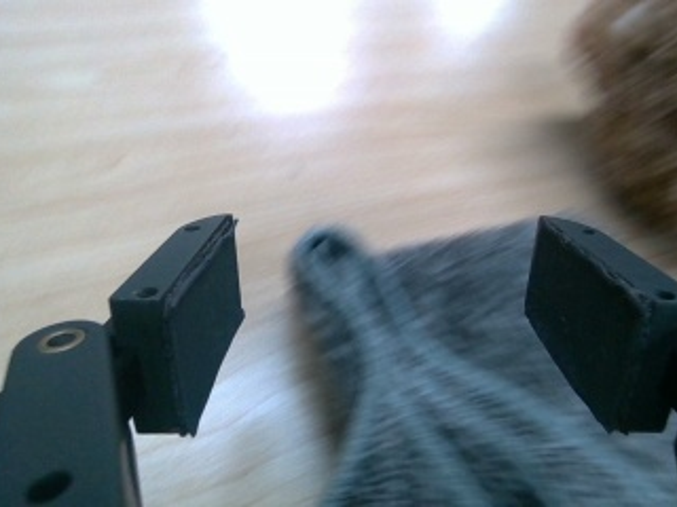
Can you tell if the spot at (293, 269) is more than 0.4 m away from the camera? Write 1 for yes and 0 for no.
0

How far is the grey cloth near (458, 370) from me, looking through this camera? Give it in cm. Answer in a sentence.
From the viewpoint of this photo, the grey cloth near (458, 370) is 15.1 cm away.

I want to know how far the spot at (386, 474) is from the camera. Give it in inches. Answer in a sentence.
From where the picture was taken, the spot at (386, 474) is about 4.7 in away.

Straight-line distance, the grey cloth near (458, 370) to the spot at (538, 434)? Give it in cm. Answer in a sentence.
The spot at (538, 434) lies at a distance from the grey cloth near (458, 370) of about 3.0 cm.

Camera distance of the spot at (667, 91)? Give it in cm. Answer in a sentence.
Relative to the camera, the spot at (667, 91) sits at a depth of 18.9 cm.

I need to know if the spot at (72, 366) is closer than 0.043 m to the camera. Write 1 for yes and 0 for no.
0

